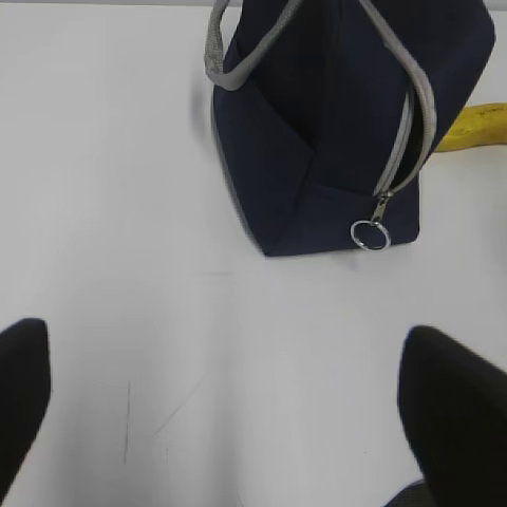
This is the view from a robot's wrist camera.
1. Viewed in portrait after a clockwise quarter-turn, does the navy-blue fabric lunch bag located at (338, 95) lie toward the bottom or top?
bottom
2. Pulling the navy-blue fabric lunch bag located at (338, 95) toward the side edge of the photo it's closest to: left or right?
right
